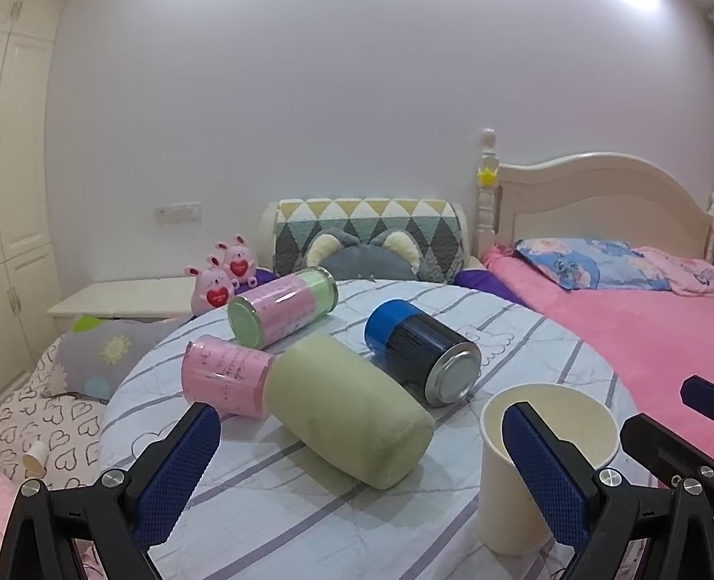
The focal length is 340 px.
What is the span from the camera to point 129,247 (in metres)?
1.384

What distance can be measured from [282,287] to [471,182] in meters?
1.117

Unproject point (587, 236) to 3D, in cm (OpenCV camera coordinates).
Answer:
(104.5, -25.5, 129.4)

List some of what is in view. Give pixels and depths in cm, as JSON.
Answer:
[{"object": "pink can", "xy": [225, 375], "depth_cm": 24.2}, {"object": "round striped table", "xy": [311, 564], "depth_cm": 14.1}, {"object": "pink-green can", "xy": [283, 313], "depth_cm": 37.2}, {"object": "green cup", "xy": [350, 419], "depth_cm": 19.1}, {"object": "blue can", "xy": [422, 358], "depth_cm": 27.4}]

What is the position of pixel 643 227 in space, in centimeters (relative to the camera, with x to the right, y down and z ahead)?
(144.8, -34.0, 126.6)

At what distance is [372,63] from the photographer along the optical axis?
3.638 feet

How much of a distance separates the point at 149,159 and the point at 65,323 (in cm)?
81.5

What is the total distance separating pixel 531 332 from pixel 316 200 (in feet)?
3.296

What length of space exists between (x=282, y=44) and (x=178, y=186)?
732 millimetres

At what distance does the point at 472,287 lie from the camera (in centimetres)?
99.3

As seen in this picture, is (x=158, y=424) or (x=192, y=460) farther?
(x=158, y=424)

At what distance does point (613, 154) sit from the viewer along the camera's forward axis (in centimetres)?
115.6

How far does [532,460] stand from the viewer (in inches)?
3.17

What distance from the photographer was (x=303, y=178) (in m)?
1.286

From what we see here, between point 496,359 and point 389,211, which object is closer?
point 496,359

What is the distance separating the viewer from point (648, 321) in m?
0.713

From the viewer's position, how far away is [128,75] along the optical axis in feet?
3.556

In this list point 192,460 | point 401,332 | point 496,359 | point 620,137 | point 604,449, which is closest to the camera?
point 192,460
